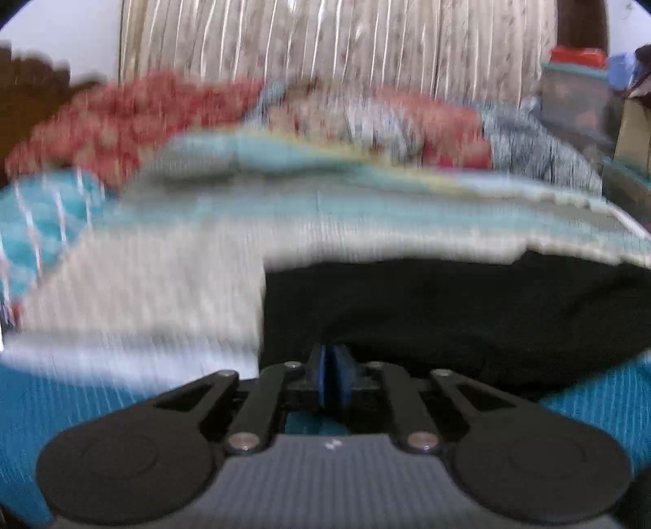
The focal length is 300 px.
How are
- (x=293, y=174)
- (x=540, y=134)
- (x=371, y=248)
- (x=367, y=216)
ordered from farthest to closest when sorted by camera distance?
(x=540, y=134)
(x=293, y=174)
(x=367, y=216)
(x=371, y=248)

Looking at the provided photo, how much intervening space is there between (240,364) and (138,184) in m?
0.568

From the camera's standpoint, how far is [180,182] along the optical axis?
59.4 cm

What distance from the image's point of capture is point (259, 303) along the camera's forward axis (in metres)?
0.313

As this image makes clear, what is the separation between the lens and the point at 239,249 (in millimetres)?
407

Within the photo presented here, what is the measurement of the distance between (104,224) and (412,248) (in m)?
0.576

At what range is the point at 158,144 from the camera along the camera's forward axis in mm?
648

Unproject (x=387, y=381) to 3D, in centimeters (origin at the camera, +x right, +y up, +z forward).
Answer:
(1.6, -3.0, 8.7)

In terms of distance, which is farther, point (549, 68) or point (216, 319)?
point (549, 68)

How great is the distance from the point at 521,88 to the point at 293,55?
44.98 inches

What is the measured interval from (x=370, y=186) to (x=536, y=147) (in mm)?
611

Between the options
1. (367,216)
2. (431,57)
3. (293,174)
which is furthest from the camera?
(431,57)

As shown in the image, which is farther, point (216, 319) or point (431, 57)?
point (431, 57)

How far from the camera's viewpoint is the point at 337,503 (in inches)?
1.65

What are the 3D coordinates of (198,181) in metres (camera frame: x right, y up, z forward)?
(-0.299, 0.220, 0.603)

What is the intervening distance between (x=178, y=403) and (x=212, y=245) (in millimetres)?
374

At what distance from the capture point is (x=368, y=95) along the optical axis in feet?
2.838

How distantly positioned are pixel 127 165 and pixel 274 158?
14.90 inches

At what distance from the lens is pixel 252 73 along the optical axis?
1041mm

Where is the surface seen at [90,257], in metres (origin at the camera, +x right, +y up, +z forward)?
(-0.409, 0.039, 0.388)

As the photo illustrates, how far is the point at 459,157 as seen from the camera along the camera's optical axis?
2.269 ft

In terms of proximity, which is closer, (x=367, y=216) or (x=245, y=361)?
(x=245, y=361)

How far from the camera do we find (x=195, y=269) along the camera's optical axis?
0.363 m
